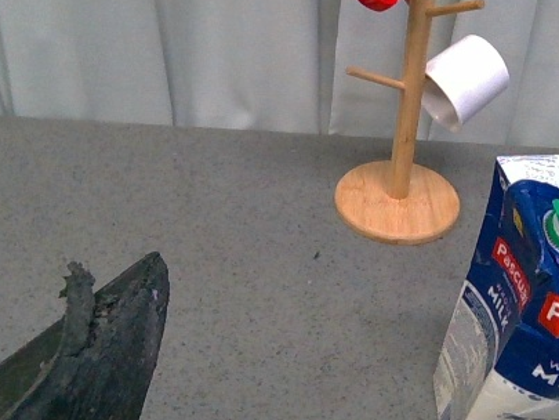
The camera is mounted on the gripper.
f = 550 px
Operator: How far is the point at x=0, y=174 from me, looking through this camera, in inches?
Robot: ~24.8 inches
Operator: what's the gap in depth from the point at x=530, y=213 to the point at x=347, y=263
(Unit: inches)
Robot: ~10.1 inches
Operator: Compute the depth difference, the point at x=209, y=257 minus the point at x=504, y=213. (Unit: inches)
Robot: ~9.5 inches
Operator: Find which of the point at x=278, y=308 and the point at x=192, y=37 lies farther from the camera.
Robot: the point at x=192, y=37
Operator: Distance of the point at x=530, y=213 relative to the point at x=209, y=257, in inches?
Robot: ~12.9 inches
